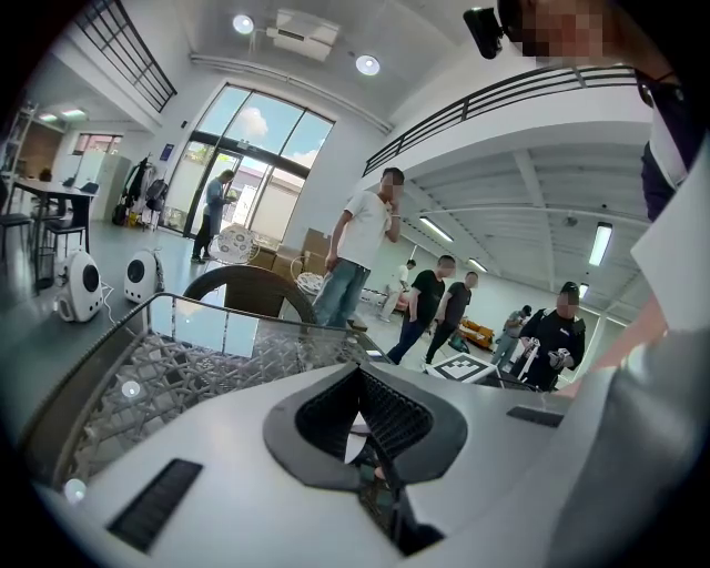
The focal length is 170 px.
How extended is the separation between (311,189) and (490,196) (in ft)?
11.848

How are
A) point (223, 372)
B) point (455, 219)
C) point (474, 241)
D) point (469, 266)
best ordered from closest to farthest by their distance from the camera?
1. point (223, 372)
2. point (455, 219)
3. point (474, 241)
4. point (469, 266)

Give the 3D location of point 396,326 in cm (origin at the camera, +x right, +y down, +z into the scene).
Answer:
(94.3, 106.4, 391.1)

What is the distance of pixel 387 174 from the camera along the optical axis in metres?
1.176

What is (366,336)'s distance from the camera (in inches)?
21.59

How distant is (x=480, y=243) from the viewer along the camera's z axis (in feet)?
12.203

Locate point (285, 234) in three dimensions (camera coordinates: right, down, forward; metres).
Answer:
(-1.665, -1.119, 3.632)

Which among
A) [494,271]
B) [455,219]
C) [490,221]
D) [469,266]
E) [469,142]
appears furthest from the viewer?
[469,266]

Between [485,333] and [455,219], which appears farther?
[485,333]

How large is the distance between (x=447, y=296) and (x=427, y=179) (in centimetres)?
189.8

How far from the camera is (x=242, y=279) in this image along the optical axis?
664mm

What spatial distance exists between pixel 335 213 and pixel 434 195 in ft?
7.457

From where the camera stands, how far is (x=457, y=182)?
207.4cm

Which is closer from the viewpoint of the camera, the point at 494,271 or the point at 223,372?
the point at 223,372

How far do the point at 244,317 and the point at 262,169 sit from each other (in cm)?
442.2

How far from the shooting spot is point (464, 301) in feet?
7.537

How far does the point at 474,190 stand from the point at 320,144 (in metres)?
3.753

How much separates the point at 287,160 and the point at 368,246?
3771 mm

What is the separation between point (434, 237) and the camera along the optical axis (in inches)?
191.57

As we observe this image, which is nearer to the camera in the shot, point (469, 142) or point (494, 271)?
point (469, 142)

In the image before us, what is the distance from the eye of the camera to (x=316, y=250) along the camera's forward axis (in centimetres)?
366.9

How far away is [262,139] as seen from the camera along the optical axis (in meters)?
2.912

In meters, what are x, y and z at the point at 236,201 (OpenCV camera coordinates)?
(-2.789, -1.887, 3.161)
